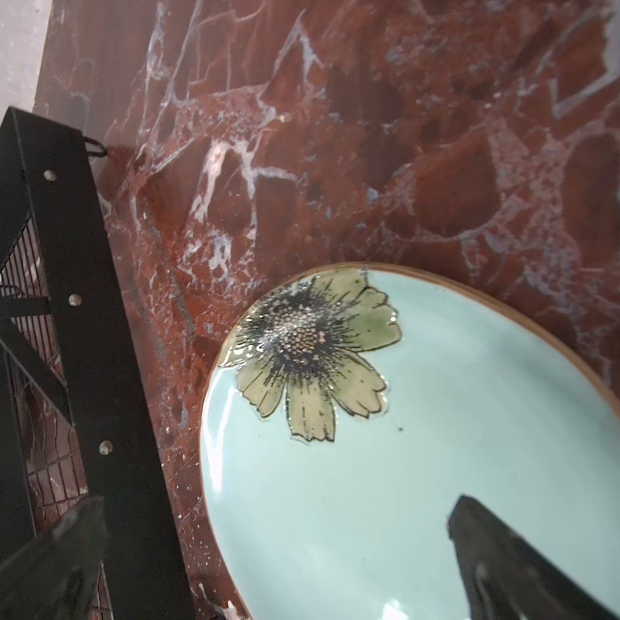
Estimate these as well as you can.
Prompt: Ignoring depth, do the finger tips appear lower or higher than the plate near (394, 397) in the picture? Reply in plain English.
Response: In the picture, the finger tips appear lower than the plate near (394, 397).

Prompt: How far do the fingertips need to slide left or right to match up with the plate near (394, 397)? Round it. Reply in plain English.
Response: Roughly 5 centimeters to the right.

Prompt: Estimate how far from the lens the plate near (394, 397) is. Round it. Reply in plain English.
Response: That's 15 centimeters.

